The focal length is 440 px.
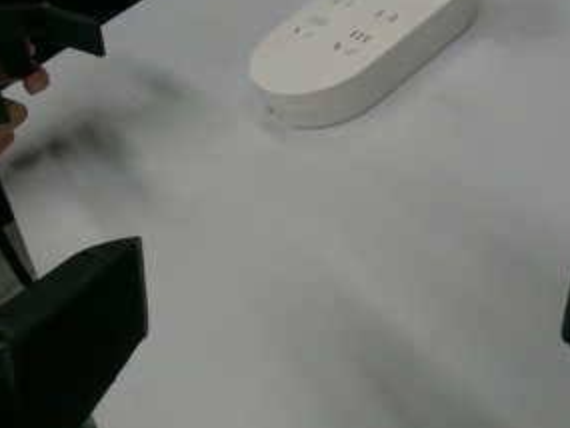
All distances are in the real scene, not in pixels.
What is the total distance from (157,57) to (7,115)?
0.213m

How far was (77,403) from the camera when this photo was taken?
7.0 centimetres

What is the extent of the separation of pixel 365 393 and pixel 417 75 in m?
0.203

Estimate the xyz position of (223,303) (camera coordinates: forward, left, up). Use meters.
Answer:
(0.232, 0.032, -0.047)

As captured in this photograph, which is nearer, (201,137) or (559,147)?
(559,147)

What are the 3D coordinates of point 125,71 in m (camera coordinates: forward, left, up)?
(0.435, 0.156, 0.140)

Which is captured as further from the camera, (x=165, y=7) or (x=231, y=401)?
(x=165, y=7)

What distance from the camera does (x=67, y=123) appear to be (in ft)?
1.356

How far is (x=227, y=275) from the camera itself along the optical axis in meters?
0.242

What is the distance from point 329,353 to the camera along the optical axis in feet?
0.639

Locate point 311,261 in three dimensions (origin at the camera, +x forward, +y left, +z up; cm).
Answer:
(22.7, -1.4, -2.5)

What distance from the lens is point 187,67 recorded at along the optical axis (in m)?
0.397

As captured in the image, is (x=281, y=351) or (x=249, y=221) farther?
(x=249, y=221)

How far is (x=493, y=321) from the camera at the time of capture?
0.176 meters

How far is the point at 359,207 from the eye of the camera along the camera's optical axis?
0.236 meters

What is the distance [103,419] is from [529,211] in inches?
9.04

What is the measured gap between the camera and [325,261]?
22.4 cm

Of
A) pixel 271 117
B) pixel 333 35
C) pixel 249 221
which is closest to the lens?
pixel 249 221

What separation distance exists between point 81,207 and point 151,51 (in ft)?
0.643

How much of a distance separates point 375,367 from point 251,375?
58 millimetres

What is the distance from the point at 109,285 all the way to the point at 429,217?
173 mm

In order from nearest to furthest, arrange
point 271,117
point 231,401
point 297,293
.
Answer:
point 231,401 → point 297,293 → point 271,117

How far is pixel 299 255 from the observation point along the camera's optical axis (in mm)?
232
